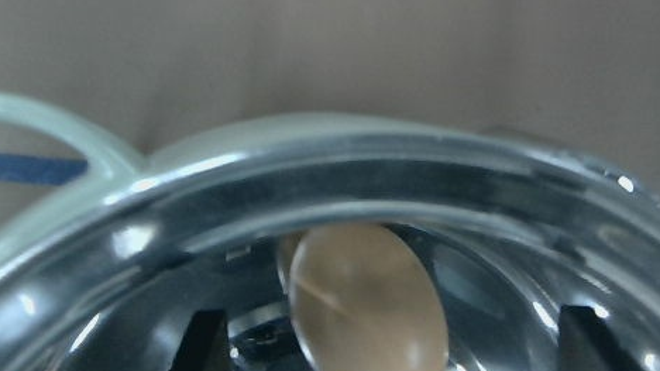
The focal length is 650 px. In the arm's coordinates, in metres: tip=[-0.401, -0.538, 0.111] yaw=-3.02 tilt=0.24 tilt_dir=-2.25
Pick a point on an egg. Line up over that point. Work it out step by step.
Egg: pixel (368, 318)
Where the gripper would land: (362, 301)
Offset right in the image ≈ 0.002 m
Offset up in the image ≈ -0.004 m
Image right, in the arm's axes = (cos(yaw), sin(yaw)) = (cos(-3.02), sin(-3.02)) = (-0.993, -0.121)
Image up, in the arm's axes = (-sin(yaw), cos(yaw)) = (0.121, -0.993)
Move = offset right · image right + offset up · image up = 0.002 · (-0.993, -0.121) + (-0.004) · (0.121, -0.993) = (-0.002, 0.004) m
Goal = tip + move = (-0.401, -0.538) + (-0.002, 0.004) = (-0.403, -0.534) m
Distance to move = √((-0.002)² + 0.004²) = 0.004 m
Lined up before the move (within 0.02 m)? 0.004 < 0.02, so yes
